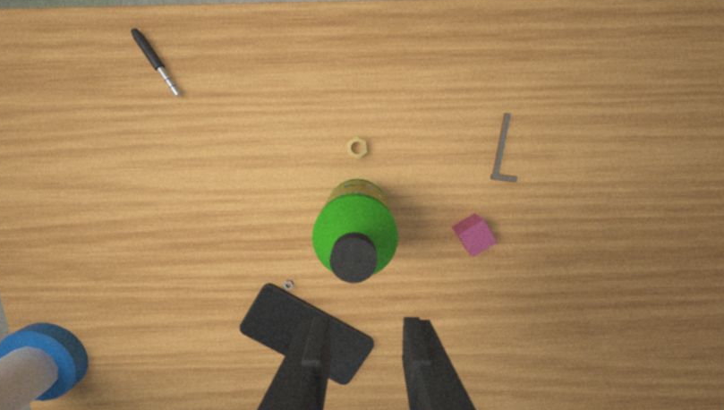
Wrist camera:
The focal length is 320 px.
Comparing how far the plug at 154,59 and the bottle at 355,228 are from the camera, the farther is the plug.
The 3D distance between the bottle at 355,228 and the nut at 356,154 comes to 5.0 inches.
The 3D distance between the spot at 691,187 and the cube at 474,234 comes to 9.7 inches.
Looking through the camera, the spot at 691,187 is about 13.3 inches away.
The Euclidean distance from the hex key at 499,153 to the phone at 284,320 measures 11.7 inches.
